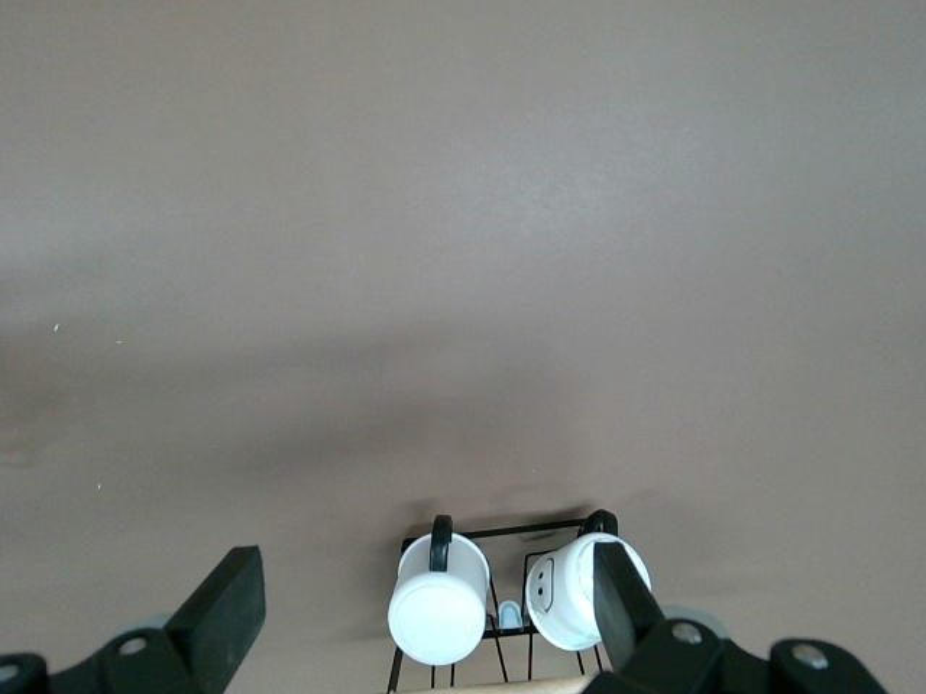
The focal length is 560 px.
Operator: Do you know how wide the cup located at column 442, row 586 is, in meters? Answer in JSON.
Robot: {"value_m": 0.081}
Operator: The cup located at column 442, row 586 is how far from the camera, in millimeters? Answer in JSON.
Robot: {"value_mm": 489}
